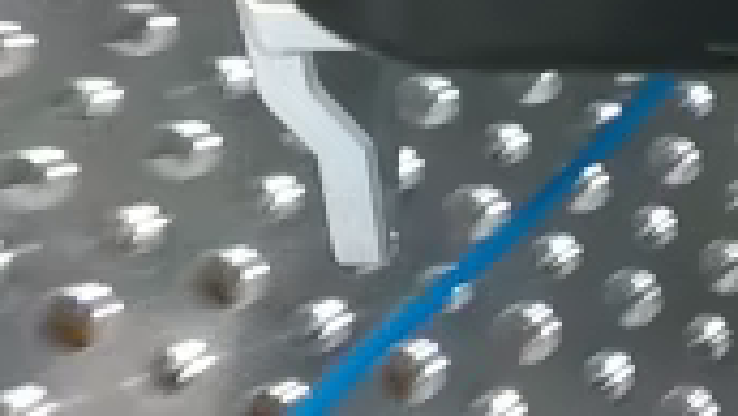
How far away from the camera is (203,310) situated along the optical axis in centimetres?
17.7

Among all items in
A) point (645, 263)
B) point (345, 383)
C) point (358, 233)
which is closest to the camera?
point (358, 233)

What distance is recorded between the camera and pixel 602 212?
0.675 feet

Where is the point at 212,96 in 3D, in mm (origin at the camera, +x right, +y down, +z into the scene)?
(-22, -16, 192)

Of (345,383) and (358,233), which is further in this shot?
(345,383)

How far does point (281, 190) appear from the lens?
18.9 centimetres

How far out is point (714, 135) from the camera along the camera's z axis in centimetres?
22.1

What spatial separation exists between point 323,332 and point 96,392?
0.03 meters

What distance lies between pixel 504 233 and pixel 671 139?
39 millimetres

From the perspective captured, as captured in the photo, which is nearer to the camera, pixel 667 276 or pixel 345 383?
pixel 345 383

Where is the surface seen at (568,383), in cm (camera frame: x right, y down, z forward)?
(2.9, 2.6, 19.0)

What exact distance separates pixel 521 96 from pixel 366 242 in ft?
0.20

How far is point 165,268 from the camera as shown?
7.01 inches

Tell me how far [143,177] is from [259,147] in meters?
0.02

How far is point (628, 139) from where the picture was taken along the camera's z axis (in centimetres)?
21.4

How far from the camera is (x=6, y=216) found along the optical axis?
17.4 cm

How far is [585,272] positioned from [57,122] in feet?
0.26

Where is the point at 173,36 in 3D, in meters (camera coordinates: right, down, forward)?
(-0.028, -0.025, 0.195)

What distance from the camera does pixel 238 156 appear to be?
18.9 centimetres

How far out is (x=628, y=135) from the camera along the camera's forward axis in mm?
214

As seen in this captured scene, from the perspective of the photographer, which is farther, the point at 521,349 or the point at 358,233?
the point at 521,349

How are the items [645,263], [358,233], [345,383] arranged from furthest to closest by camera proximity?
[645,263], [345,383], [358,233]

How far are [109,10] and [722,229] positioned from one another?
0.338 feet
